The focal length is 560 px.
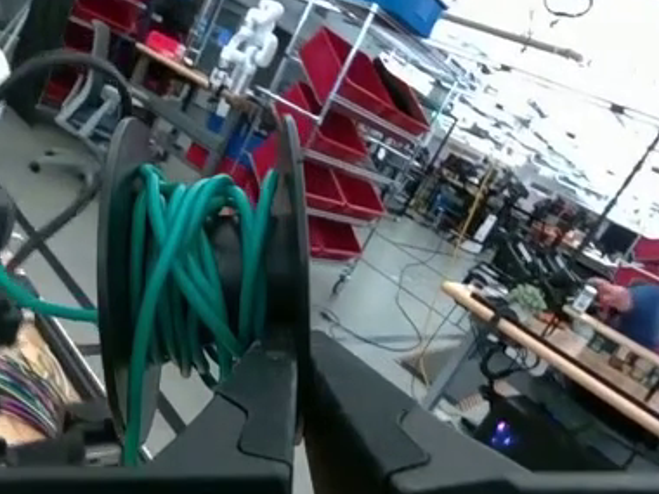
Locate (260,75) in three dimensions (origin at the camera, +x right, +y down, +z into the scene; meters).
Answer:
(-0.434, -1.058, 3.447)

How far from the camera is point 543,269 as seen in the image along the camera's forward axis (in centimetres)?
254.8

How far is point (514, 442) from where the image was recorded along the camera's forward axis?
2389mm

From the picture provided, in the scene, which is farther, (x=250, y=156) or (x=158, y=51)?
(x=158, y=51)

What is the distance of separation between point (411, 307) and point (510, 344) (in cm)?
213.8

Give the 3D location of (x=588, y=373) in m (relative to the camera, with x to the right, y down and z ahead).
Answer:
(0.896, 0.447, 2.119)

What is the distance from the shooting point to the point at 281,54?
343.9 centimetres

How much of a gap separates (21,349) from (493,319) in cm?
192.3

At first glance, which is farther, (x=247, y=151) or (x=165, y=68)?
(x=165, y=68)

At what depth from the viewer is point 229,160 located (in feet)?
11.526

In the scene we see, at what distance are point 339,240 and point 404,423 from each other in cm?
378.6

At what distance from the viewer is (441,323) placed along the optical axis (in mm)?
4329

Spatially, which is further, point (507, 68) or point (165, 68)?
point (507, 68)

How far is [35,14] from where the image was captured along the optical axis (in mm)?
3993

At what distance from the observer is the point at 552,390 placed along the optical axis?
247.3 centimetres

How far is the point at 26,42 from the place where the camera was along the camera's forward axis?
4042mm

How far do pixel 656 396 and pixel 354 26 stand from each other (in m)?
2.398
